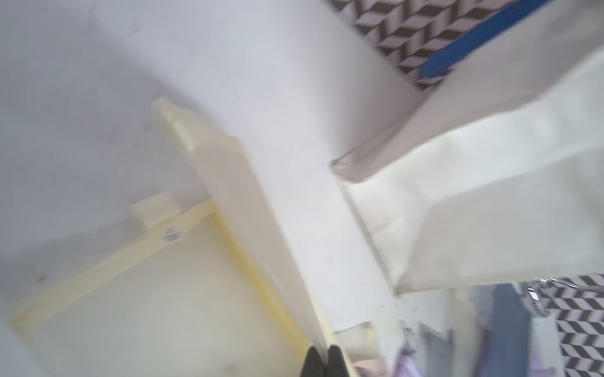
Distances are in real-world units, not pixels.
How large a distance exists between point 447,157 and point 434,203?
53mm

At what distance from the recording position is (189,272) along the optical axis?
18.6 centimetres

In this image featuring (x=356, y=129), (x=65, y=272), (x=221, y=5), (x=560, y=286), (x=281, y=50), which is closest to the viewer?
(x=65, y=272)

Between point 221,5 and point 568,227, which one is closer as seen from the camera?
point 568,227

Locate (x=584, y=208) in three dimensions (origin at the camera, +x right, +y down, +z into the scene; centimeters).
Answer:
(19.4, 1.3, 19.3)

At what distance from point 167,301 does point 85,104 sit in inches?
4.91

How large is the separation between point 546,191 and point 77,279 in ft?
1.01

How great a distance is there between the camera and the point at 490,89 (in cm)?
22.0

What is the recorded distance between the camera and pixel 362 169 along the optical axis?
30.1 centimetres

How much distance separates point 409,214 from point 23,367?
0.943 feet

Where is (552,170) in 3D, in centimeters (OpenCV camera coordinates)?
(17.8, -1.2, 20.0)

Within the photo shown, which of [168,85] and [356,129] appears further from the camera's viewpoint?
[356,129]

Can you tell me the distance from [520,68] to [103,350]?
1.051 ft

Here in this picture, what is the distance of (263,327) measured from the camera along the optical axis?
0.667 feet

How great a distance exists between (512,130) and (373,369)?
0.22 m

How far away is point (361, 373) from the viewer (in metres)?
0.25

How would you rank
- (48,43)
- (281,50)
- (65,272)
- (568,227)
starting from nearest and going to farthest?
(65,272) → (48,43) → (568,227) → (281,50)

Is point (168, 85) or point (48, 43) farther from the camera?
point (168, 85)

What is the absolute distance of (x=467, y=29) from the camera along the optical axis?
1.307 ft

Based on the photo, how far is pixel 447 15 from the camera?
1.264 ft

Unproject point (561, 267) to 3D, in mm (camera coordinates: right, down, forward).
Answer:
(193, 55, 208)

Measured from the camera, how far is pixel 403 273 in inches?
12.08

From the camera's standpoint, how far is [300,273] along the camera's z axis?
24.1 cm
